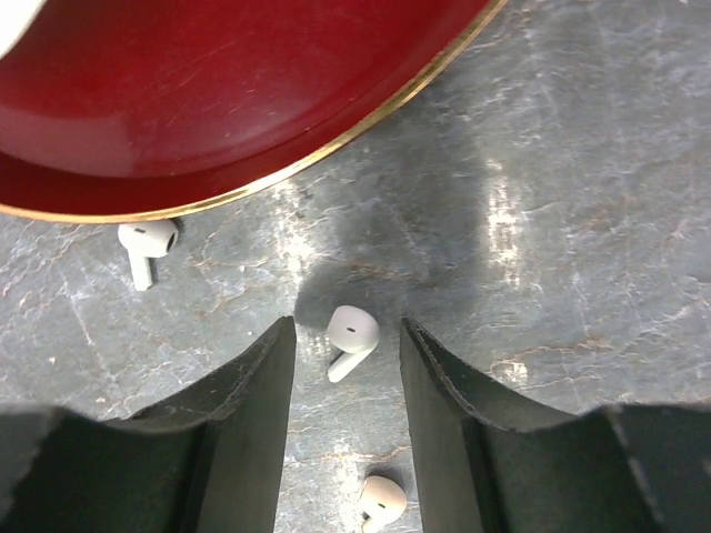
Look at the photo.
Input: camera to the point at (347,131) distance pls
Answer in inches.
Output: 4.2 inches
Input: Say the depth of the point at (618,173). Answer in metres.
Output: 0.126 metres
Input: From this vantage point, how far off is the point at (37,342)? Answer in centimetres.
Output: 18.1 centimetres
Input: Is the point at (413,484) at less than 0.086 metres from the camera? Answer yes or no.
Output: no
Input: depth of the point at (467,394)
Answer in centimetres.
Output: 8.2 centimetres
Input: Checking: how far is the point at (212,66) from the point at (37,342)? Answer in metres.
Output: 0.139 metres
